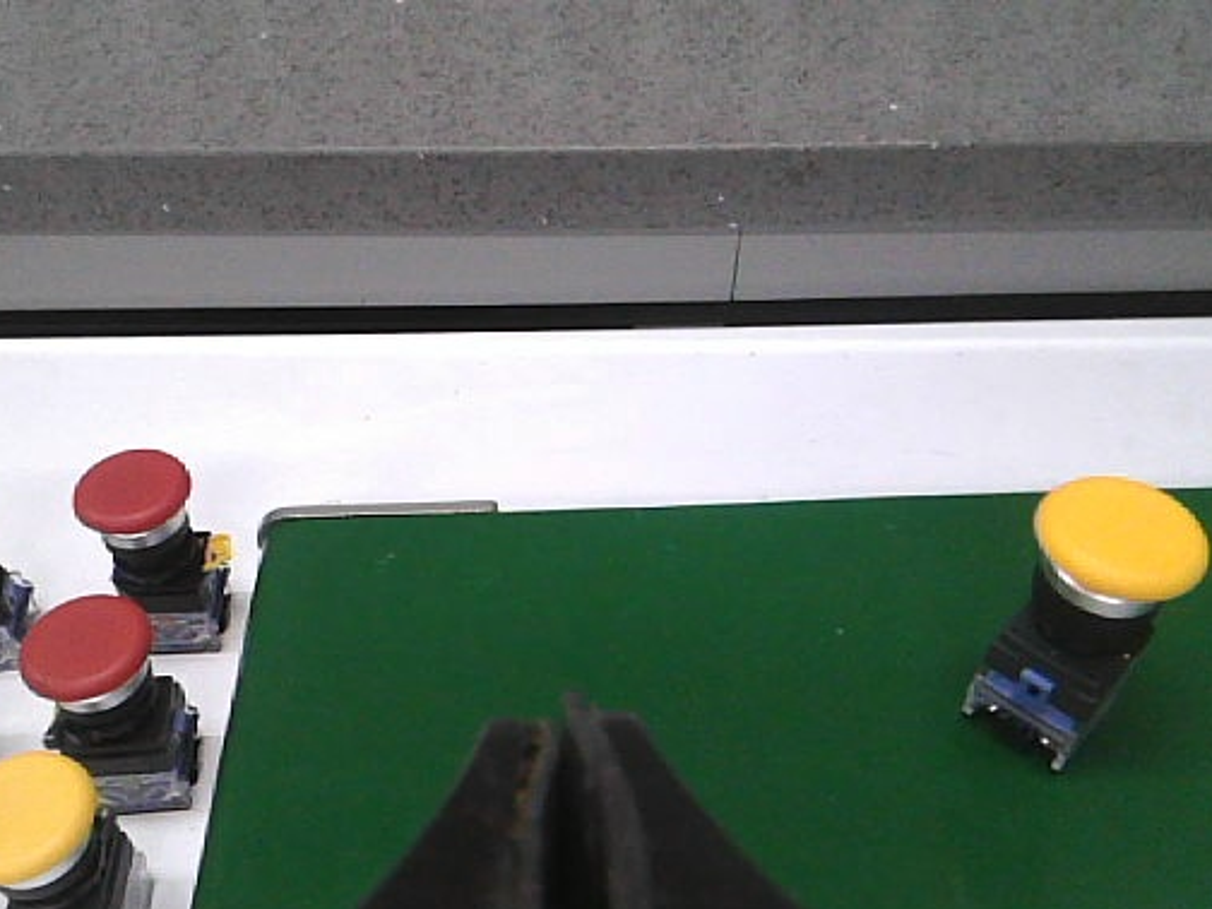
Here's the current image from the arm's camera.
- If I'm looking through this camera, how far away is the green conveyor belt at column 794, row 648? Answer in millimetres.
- The depth is 350 mm.
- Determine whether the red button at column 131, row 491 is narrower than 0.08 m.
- Yes.
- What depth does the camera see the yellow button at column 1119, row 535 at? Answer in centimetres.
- 27.9 cm, roughly.
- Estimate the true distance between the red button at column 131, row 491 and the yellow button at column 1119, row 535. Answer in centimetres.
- Approximately 29.5 cm.
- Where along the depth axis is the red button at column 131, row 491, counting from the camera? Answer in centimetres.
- Maybe 39.2 cm.
